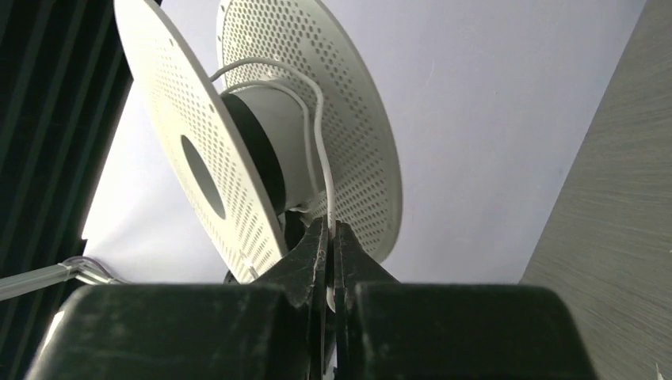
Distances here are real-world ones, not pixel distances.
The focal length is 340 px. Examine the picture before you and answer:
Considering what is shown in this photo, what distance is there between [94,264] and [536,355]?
1.023 m

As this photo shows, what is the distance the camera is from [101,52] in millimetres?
1873

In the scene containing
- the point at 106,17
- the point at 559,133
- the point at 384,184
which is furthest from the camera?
the point at 106,17

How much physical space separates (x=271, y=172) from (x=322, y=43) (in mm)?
69

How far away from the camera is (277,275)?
87 millimetres

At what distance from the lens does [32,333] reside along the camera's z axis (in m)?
2.182

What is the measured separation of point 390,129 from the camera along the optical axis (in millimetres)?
149

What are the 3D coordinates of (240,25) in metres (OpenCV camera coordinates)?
(-0.060, -0.103, 0.211)

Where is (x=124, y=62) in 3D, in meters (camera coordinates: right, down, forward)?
(-1.262, -0.762, 2.003)

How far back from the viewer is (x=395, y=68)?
714 mm

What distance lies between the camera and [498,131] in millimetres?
695

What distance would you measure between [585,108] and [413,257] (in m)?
0.445

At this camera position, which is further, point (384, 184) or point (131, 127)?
point (131, 127)

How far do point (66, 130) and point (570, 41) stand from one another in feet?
7.390

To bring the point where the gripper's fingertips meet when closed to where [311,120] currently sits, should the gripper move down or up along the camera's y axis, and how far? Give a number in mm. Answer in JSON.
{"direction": "up", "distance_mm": 56}

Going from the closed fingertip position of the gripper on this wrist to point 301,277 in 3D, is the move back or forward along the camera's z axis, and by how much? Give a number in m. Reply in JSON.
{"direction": "back", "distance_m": 0.064}

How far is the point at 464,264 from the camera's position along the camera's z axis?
71.9 cm

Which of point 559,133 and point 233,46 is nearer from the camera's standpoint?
point 233,46

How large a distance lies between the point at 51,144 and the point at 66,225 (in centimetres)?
53.6

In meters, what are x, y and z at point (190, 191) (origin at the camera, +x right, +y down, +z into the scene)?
(-0.104, 0.000, 0.242)

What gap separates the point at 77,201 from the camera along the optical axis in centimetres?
208.4

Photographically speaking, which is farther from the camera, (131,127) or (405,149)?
(131,127)

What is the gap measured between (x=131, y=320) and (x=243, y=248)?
153 millimetres

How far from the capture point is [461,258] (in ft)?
2.361

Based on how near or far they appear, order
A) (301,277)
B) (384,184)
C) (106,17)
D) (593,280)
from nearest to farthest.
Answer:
(301,277), (384,184), (593,280), (106,17)

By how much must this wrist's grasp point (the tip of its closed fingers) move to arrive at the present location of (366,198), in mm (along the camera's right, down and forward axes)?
(18, -13, 32)

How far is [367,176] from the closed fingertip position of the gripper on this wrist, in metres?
0.039
